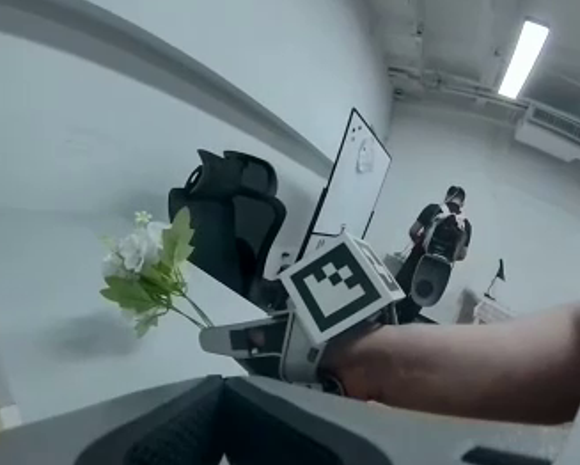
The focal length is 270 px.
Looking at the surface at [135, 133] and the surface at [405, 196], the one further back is the surface at [405, 196].
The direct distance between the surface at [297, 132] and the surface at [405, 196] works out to 275cm.
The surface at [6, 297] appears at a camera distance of 28cm.
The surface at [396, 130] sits 422cm from the camera.
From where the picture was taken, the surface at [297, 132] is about 197cm away.
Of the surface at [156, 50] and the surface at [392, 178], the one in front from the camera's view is the surface at [156, 50].
